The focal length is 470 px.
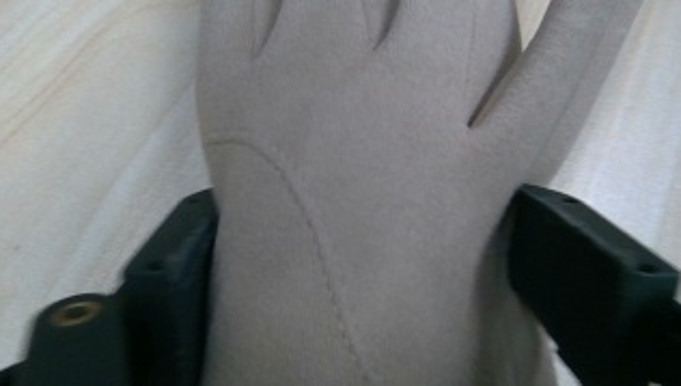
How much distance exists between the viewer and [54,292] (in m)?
0.10

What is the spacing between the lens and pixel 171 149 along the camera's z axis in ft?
0.38

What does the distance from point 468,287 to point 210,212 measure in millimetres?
49

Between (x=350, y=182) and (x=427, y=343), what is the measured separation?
3.2cm

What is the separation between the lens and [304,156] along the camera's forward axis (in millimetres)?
91

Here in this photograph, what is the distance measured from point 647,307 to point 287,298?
53 mm

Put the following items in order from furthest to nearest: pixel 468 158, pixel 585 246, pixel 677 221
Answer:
1. pixel 677 221
2. pixel 468 158
3. pixel 585 246

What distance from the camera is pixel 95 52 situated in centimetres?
12.2

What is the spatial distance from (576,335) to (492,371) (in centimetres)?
1.6

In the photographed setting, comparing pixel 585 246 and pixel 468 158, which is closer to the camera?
pixel 585 246

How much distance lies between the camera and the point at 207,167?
11.0 centimetres

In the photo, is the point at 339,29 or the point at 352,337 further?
the point at 339,29

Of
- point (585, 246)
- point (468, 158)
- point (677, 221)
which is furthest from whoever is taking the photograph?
point (677, 221)

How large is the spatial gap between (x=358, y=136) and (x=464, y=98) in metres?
0.03

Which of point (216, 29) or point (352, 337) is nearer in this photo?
point (352, 337)

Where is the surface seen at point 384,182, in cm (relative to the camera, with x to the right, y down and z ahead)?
(0.8, -0.2, 9.0)

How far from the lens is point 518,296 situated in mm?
92

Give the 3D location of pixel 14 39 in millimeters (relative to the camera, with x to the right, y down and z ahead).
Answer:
(-86, -40, 121)

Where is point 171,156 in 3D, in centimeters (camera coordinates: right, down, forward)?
(-4.2, -0.9, 11.6)

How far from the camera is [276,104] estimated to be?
9.8 centimetres

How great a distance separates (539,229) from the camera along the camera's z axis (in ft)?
0.28

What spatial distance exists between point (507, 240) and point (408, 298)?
0.03m

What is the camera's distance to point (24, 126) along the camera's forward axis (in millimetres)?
114
